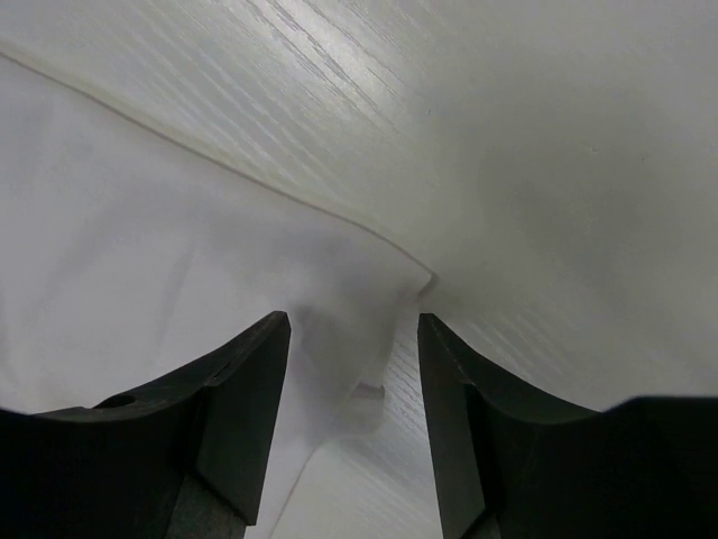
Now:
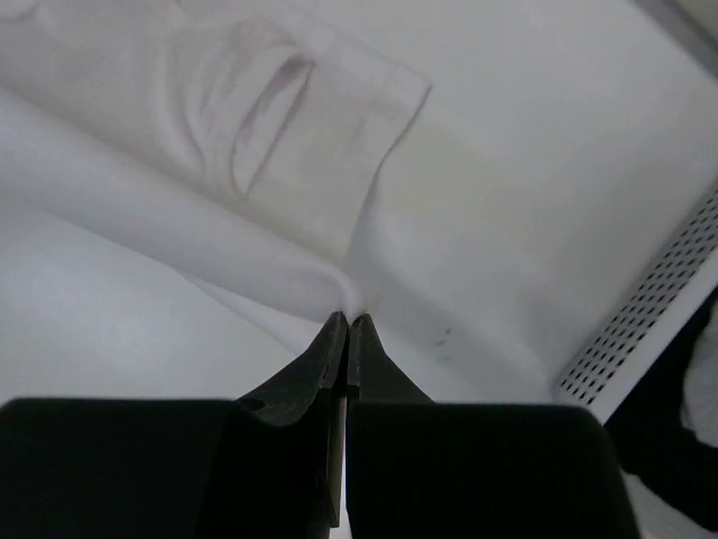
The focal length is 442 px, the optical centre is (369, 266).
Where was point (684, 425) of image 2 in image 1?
out of view
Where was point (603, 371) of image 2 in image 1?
out of view
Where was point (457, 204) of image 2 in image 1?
out of view
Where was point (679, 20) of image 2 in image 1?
out of view
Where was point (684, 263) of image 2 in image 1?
out of view
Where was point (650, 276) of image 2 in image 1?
out of view
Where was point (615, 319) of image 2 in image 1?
out of view
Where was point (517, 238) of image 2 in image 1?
out of view
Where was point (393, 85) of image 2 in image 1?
out of view
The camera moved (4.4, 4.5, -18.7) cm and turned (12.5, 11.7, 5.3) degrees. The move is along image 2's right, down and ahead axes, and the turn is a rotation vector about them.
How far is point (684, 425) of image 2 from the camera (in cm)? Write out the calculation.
Match in image 1: out of view, so can't triangulate
Depth by eye ≈ 31.5 cm
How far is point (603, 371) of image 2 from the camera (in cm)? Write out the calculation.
Match in image 1: out of view, so can't triangulate
Depth by eye ≈ 29.4 cm
